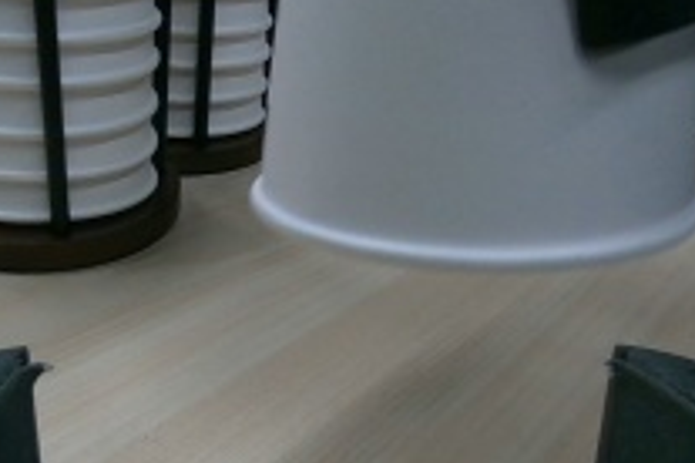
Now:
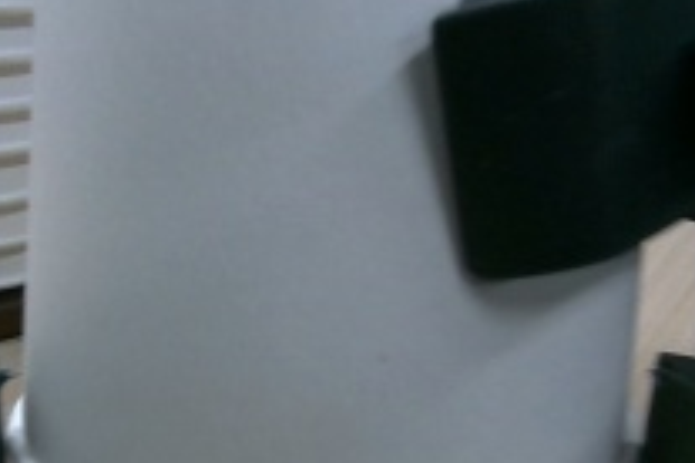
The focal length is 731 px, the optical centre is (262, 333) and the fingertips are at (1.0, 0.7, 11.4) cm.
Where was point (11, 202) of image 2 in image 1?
[101, 135]
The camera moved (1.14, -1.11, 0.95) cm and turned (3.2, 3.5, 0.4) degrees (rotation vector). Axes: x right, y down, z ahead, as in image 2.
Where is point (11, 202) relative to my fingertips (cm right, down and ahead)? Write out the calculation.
Same point in image 1: (101, 135)
Lens distortion: small
Corrected for the turn = (101, 135) rotated by (-3.2, -3.5, -0.4) degrees = (55, 177)
Disparity in x = 55 - 11 = 44 px
Pixels from centre = 55 - 262 = -207 px
Depth = (focal length * move right - pixels from centre * move ahead) / disparity = (731 * 1.14 - (-207) * 0.95) / 44 = (833.34 - (-196.65)) / 44 = 1029.99 / 44 = 23.4 cm
Right of the camera = (x - centre x) * depth / focal length = (11 - 262) * 23.4 / 731 = -8.0 cm
Down from the camera = (y - centre y) * depth / focal length = (202 - 333) * 23.4 / 731 = -4.2 cm
Offset = (right, down, depth) - fingertips = (-8.0, -4.2, 23.4) - (1.0, 0.7, 11.4) = (-9.0, -4.9, 12.0) cm
Would the fingertips close on that exact spot? no
